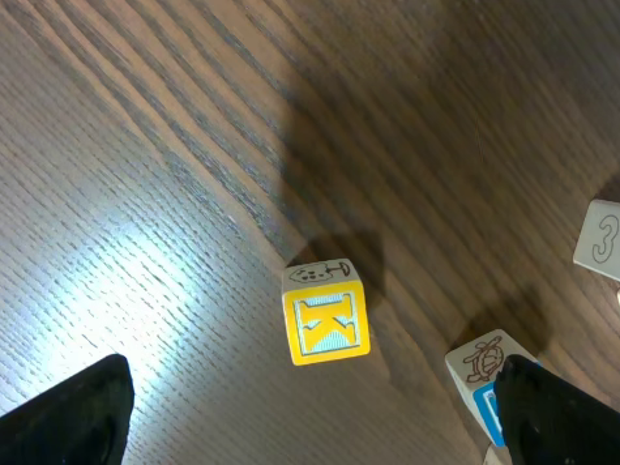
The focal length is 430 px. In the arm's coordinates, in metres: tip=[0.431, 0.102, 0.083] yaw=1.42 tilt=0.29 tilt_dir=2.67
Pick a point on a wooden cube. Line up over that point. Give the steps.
Wooden cube: at (324, 301)
Spot straight below the gripper: (292, 294)
Error right in the image: about 0.011 m
Error up in the image: about -0.002 m
Image right, in the arm's axes = (cos(yaw), sin(yaw)) = (cos(1.42), sin(1.42)) = (0.150, 0.989)
Image up, in the arm's axes = (-sin(yaw), cos(yaw)) = (-0.989, 0.150)
Move = error right * image right + error up * image up = 0.011 * (0.150, 0.989) + (-0.002) * (-0.989, 0.150) = (0.004, 0.011) m
New position = tip + move = (0.431, 0.102) + (0.004, 0.011) = (0.435, 0.113) m
Length of the move = sqrt(0.004^2 + 0.011^2) = 0.012 m
Lined up already (within 0.02 m)? 0.012 < 0.02, so yes
